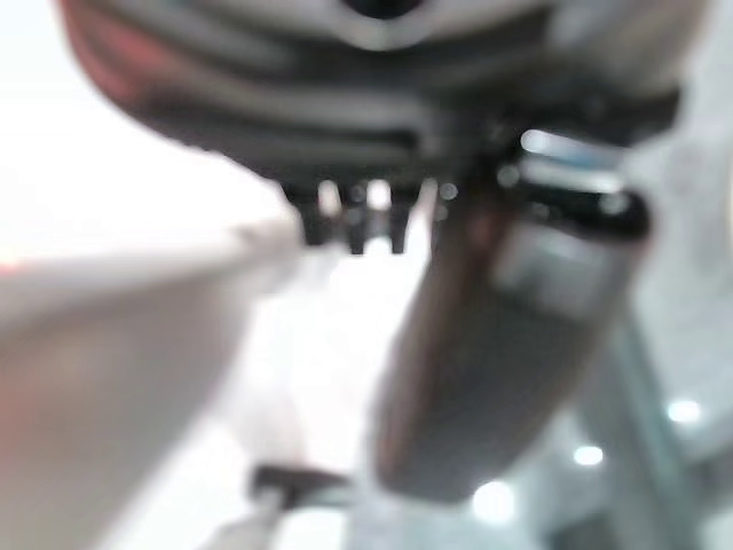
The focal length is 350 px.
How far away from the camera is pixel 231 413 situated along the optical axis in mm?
165

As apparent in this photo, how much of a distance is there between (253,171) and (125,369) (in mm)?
124

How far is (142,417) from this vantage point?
137mm

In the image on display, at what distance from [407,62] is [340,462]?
0.591 ft

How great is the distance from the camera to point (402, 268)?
16.5 cm

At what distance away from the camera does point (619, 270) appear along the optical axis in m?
0.04

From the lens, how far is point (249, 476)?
157 millimetres

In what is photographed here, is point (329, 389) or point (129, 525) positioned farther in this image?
point (329, 389)

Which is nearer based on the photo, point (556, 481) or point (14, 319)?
point (14, 319)

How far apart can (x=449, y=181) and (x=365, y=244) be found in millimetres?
94

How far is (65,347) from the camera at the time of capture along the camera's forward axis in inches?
5.26

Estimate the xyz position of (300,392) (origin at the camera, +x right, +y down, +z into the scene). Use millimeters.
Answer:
(-44, 55, 183)

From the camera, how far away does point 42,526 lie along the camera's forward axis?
10.1 cm

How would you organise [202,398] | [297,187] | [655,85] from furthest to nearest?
[202,398]
[297,187]
[655,85]

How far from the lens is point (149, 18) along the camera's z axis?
1.55 inches

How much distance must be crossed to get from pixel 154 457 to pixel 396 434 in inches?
4.57

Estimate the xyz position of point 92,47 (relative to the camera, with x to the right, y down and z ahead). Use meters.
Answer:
(-0.036, -0.030, 0.043)

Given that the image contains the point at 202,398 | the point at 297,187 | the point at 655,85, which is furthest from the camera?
the point at 202,398

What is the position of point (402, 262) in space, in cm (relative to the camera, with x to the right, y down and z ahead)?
(0.9, -1.2, 16.2)

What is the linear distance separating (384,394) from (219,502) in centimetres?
12.5

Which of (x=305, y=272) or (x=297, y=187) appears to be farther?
(x=305, y=272)

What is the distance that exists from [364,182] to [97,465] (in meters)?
0.13

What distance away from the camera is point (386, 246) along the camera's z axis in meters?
0.16
